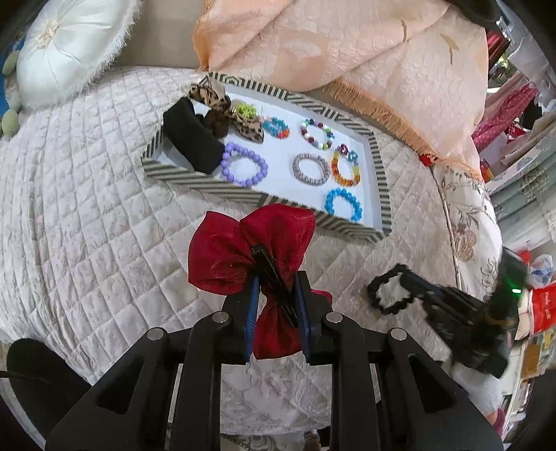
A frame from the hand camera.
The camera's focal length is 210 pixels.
The striped tray @ (x=215, y=189) nearer to the lens than the peach fringed cloth @ (x=348, y=62)?
(A) No (B) Yes
B
I need to know which is nearer the camera, the surface at (x=268, y=92) or the red bow hair clip @ (x=240, y=250).
(A) the surface at (x=268, y=92) (B) the red bow hair clip @ (x=240, y=250)
B
The surface at (x=267, y=378) is how far from the camera?
(A) 10.8 inches (B) 16.9 inches (C) 26.4 inches (D) 7.0 inches
D
What's the depth of the surface at (x=308, y=367) in this frame?
(A) 4.7 inches (B) 19.4 inches (C) 12.1 inches (D) 7.6 inches
D
How far into the scene is the surface at (x=279, y=339), counting from the camera?
(A) 4.6 inches (B) 2.6 inches
A
